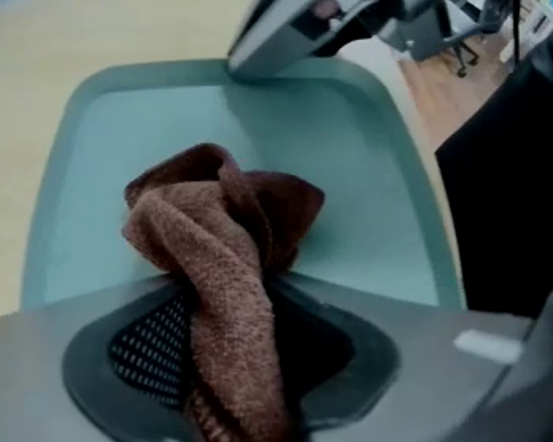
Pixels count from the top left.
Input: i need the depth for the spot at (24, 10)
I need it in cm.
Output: 13.8
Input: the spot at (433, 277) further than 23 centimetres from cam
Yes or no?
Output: No.
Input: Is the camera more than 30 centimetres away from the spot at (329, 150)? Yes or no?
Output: No.
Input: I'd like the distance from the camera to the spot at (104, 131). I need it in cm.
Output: 13.0
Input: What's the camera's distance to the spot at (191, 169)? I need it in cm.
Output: 11.6
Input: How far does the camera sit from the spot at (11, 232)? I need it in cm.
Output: 10.3
